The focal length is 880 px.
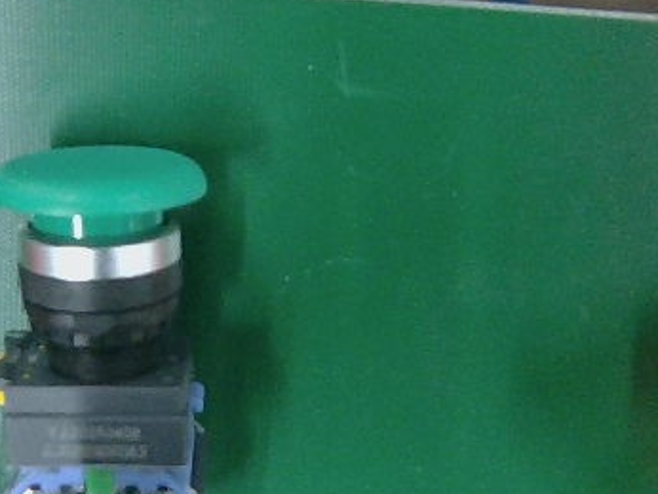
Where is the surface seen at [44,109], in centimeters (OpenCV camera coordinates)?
(-5.4, -2.6, 16.5)

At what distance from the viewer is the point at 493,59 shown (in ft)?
0.558

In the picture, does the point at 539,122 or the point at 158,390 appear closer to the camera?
the point at 158,390

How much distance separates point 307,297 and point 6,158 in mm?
65

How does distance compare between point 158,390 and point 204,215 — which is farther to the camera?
point 204,215

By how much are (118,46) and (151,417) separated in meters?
0.069

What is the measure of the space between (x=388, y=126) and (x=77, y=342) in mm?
71

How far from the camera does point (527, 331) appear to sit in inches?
7.15

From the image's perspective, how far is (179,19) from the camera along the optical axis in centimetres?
16.3

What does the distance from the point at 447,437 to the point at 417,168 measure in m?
0.056

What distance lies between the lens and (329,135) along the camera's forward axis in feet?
0.559

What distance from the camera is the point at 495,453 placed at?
0.186 m

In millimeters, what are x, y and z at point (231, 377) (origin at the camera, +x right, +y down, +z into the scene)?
(-20, 26, 179)

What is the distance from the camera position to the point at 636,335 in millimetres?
184

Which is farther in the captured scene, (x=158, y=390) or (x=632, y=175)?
(x=632, y=175)

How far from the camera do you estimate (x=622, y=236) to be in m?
0.179

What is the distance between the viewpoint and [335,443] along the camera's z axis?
18.3cm

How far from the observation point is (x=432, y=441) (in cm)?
18.5

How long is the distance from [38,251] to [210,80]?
4.7cm

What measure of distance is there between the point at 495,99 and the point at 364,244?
0.121 feet

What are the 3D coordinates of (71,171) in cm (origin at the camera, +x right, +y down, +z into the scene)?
(-4.4, -1.3, 14.8)
